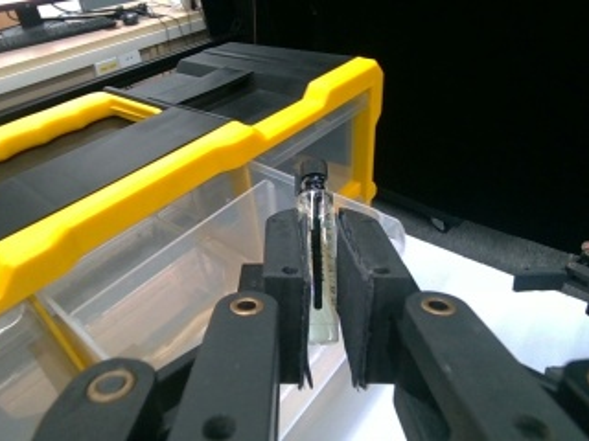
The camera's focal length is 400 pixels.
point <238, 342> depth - 6.3 centimetres
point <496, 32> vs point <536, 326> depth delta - 64.2 centimetres
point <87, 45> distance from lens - 124.3 centimetres
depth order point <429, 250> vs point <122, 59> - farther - point <122, 59>
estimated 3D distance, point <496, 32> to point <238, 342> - 130.1 centimetres
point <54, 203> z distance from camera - 16.2 centimetres
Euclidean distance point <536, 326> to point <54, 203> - 50.2 centimetres
